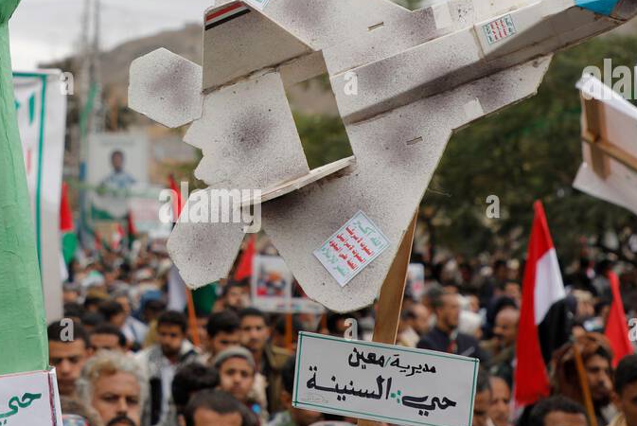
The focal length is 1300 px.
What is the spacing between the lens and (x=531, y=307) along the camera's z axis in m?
6.98

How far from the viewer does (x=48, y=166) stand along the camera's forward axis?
6.51 meters

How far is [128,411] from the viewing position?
5.82 meters

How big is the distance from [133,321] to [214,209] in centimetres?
824

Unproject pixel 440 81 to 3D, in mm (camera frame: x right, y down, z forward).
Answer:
(253, -272, 2753)

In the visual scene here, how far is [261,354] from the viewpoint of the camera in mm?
8272

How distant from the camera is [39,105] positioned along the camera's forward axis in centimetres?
660

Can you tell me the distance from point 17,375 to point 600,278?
1829 centimetres

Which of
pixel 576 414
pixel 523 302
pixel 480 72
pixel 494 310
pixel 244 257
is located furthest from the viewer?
pixel 244 257

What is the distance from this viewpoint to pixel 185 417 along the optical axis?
5.14 meters

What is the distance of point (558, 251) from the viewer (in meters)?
24.2

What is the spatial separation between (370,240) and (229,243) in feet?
0.97

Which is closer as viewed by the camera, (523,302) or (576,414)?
(576,414)

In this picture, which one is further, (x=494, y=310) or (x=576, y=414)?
(x=494, y=310)

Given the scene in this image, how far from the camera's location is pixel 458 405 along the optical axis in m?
2.86

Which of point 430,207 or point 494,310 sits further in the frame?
point 430,207

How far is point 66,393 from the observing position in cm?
653

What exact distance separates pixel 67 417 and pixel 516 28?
223 centimetres

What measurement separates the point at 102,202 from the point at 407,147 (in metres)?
34.0

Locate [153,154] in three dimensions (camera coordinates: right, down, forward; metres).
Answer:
(-8.14, -2.89, 64.16)

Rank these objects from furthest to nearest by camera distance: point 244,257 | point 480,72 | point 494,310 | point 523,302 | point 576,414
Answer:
1. point 244,257
2. point 494,310
3. point 523,302
4. point 576,414
5. point 480,72

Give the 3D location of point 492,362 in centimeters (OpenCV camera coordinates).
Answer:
(115, 99, 871)

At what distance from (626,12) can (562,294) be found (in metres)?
4.72
